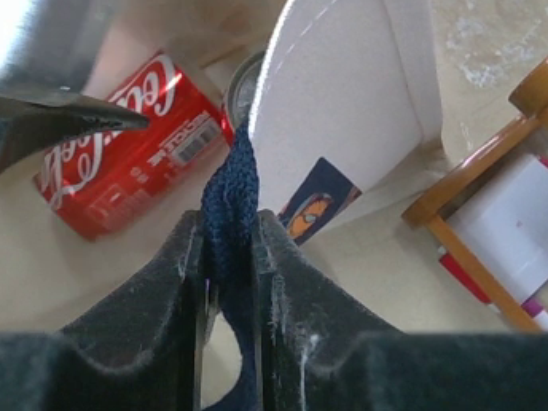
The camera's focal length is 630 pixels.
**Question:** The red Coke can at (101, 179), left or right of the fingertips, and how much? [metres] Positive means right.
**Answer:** -0.072

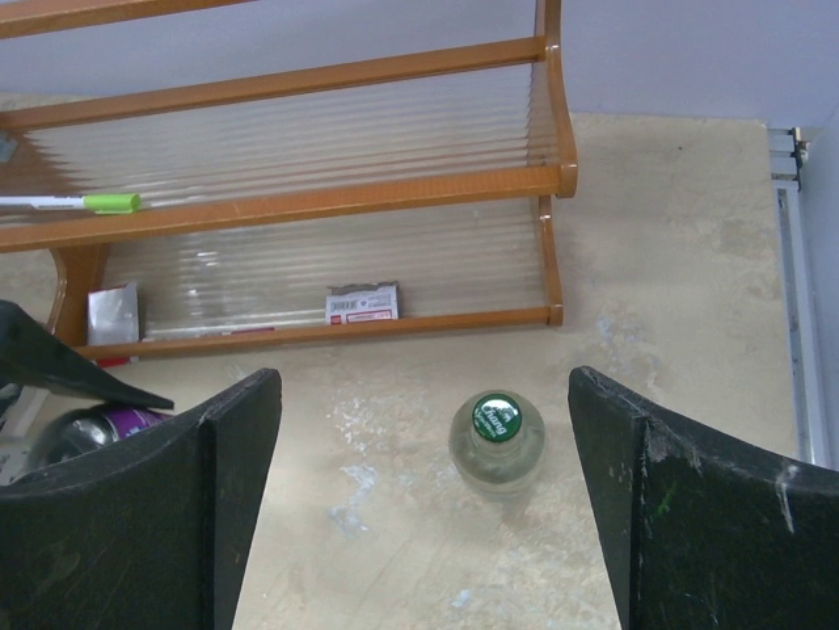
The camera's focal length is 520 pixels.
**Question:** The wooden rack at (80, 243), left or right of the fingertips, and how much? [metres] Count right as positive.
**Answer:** -0.260

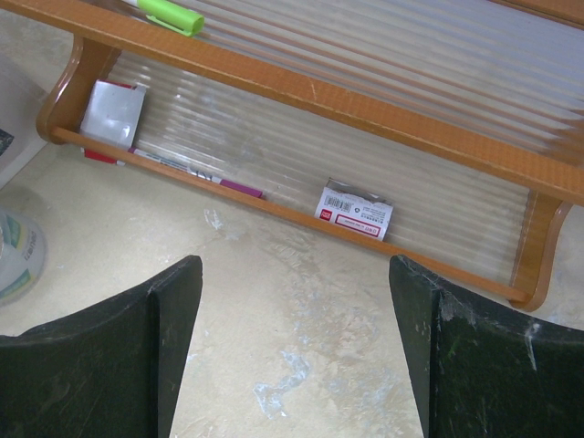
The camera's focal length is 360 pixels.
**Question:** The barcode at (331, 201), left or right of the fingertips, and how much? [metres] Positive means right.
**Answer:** +0.033

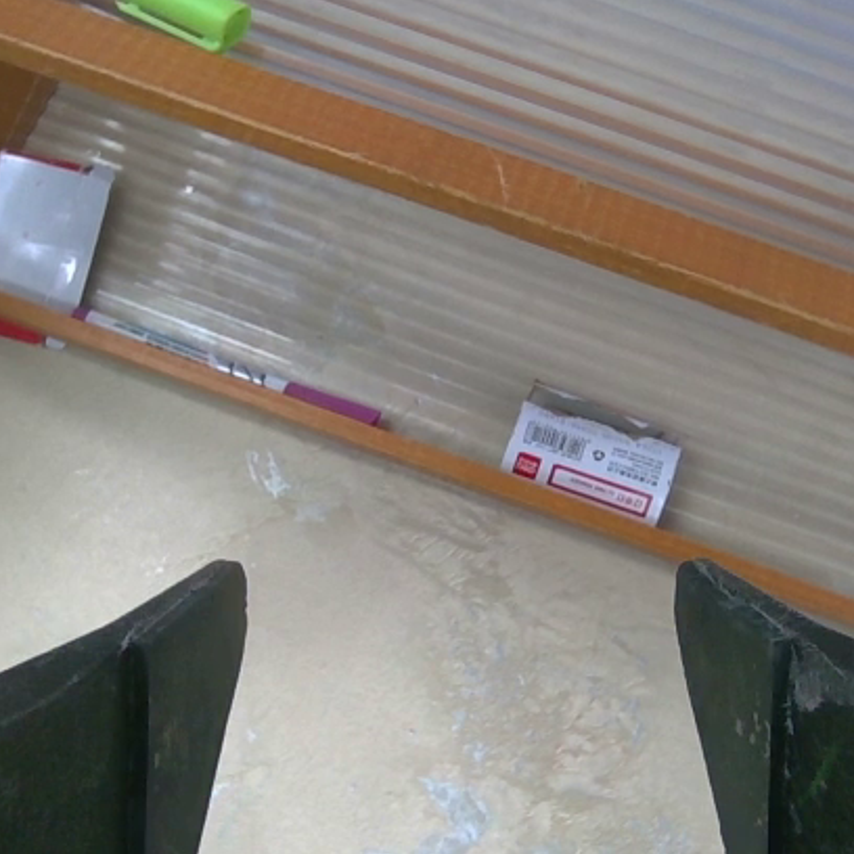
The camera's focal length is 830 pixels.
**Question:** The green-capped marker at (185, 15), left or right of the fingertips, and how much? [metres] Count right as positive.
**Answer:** -0.074

